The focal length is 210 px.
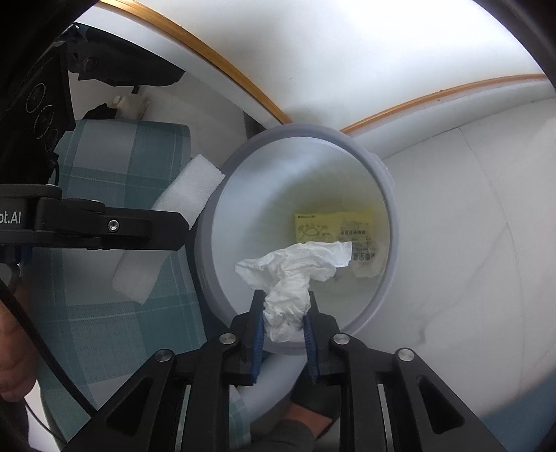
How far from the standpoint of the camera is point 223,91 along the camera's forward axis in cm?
14.8

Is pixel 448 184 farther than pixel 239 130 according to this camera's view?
No

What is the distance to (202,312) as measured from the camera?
244 mm

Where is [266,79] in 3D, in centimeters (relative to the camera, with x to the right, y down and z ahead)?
(-1.6, -14.3, 14.9)

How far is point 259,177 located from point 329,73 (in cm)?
14.1

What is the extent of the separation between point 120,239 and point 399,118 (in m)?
0.323

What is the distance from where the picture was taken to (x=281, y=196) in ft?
0.958

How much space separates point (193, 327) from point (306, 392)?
0.701ft

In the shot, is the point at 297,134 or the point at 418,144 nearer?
the point at 297,134

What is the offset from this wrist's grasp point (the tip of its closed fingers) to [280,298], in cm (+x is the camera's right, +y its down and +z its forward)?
(-0.2, -0.8, -2.4)

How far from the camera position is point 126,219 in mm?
75

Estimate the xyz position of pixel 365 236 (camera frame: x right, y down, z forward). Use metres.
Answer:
(0.128, -0.008, 0.319)

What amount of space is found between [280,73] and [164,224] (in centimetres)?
15.9

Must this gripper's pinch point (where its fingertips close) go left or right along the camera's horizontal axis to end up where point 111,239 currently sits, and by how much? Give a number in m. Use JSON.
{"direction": "left", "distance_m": 0.077}

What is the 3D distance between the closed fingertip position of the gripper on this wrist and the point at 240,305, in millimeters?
108

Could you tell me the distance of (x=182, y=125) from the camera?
270 mm

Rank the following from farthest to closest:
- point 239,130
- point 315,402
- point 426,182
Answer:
point 239,130 → point 426,182 → point 315,402

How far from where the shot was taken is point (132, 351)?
14.9cm

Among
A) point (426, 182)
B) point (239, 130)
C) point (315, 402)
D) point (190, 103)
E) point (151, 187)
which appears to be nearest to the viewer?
point (151, 187)

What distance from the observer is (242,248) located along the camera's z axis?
0.887ft

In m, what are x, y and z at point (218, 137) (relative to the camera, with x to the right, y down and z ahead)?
(-0.203, -0.322, 0.584)

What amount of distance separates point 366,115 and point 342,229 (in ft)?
0.599

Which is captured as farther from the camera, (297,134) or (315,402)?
(315,402)

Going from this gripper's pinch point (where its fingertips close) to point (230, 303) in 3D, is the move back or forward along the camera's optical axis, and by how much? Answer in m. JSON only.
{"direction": "forward", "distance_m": 0.086}

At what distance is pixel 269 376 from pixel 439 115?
18.55 inches

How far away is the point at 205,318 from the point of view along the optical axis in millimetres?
245

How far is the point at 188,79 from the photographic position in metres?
0.789
